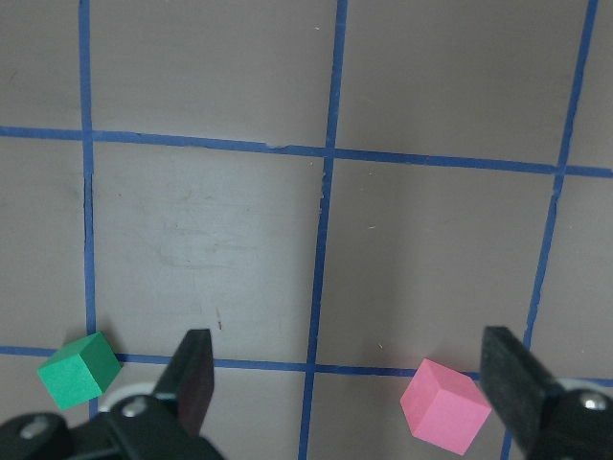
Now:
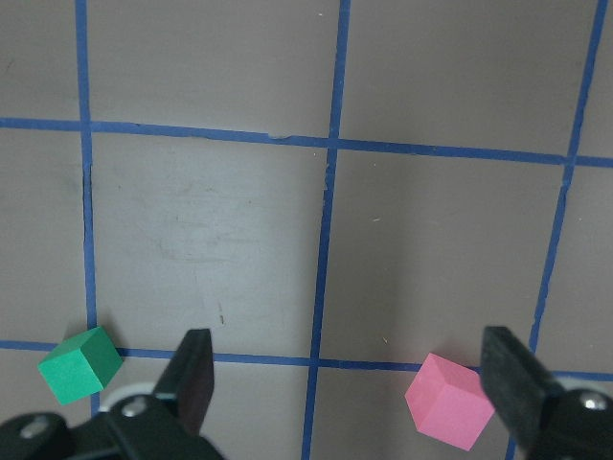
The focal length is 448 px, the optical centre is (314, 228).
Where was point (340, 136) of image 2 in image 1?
[336, 146]
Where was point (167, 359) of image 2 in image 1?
[165, 364]
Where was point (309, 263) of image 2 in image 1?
[306, 269]
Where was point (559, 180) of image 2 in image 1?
[550, 189]
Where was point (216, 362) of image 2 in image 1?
[215, 367]
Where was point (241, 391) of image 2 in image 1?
[239, 396]
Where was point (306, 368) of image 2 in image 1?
[302, 373]
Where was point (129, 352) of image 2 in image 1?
[128, 357]
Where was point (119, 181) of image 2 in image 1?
[119, 189]
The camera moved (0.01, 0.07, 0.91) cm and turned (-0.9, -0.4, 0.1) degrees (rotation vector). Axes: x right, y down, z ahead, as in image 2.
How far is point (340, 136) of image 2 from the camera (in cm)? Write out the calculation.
Match in image 1: (336, 146)
Lens distortion: small
With the camera's turn undone = (336, 146) rotated by (0.9, 0.4, -0.1) degrees = (339, 139)
Disparity in y = 139 - 136 = 3 px, too small to triangulate
Depth ≈ 43.4 cm
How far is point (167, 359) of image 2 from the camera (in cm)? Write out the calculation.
Match in image 1: (165, 364)
Lens distortion: small
With the camera's turn undone = (165, 364) rotated by (0.9, 0.4, -0.1) degrees = (169, 356)
Disparity in y = 356 - 359 = -3 px, too small to triangulate
Depth ≈ 48.2 cm
